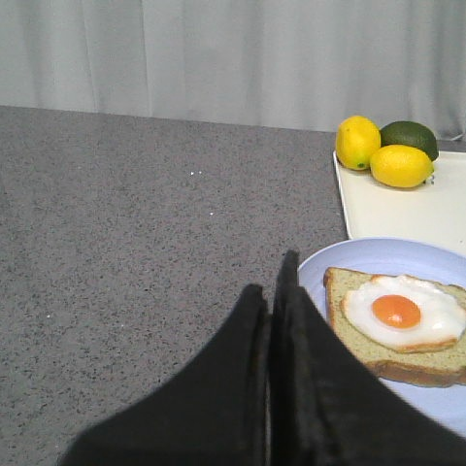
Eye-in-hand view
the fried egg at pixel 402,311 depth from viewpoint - 40.0 cm
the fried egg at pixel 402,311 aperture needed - 9.0 cm
